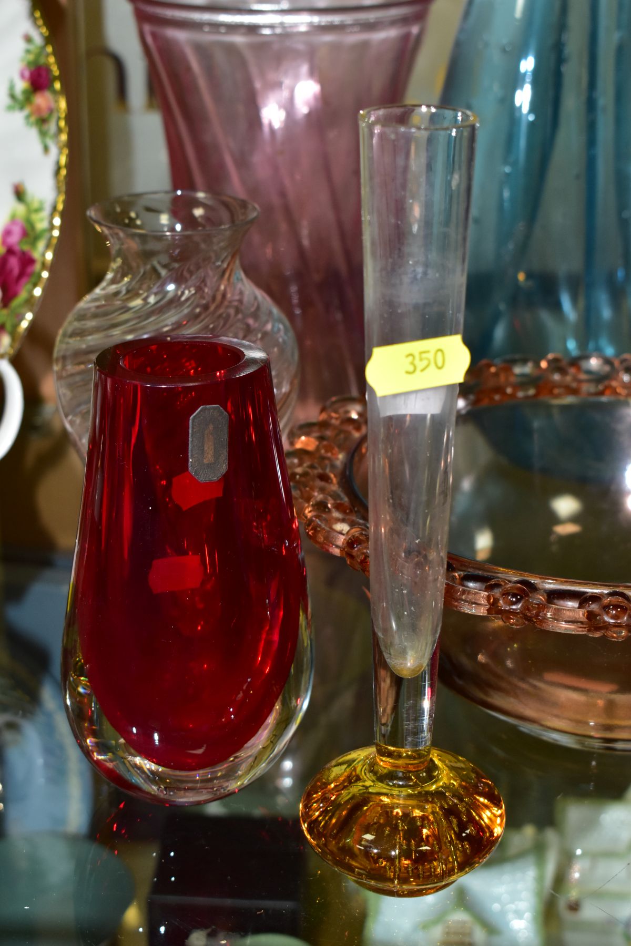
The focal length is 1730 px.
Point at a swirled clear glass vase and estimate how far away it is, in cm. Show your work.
Location: (170, 293)
Edge pixels: (53, 358), (257, 214)
Apparent span = sqrt((257 - 53)**2 + (358 - 214)**2) = 250 px
Real span ~ 8.1 cm
Distance from the camera = focal length * real span / apparent span = 1730 * 8.1 / 250 = 56.1 cm
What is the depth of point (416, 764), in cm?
48.0
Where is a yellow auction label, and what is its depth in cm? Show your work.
Location: (417, 365)
Edge pixels: (366, 374), (470, 354)
Apparent span = sqrt((470 - 366)**2 + (374 - 354)**2) = 106 px
Real span ~ 2.6 cm
Distance from the camera = focal length * real span / apparent span = 1730 * 2.6 / 106 = 42.4 cm
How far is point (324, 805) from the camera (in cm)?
48.6
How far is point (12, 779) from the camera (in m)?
0.517
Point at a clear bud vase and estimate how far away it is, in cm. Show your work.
Location: (409, 515)
Edge pixels: (403, 895), (420, 106)
Apparent span = sqrt((420 - 403)**2 + (895 - 106)**2) = 789 px
Real span ~ 20.0 cm
Distance from the camera = focal length * real span / apparent span = 1730 * 20.0 / 789 = 43.9 cm
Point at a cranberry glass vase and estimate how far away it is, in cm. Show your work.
Location: (187, 575)
Edge pixels: (183, 802), (187, 340)
Apparent span = sqrt((187 - 183)**2 + (802 - 340)**2) = 462 px
Real span ~ 12.2 cm
Distance from the camera = focal length * real span / apparent span = 1730 * 12.2 / 462 = 45.7 cm
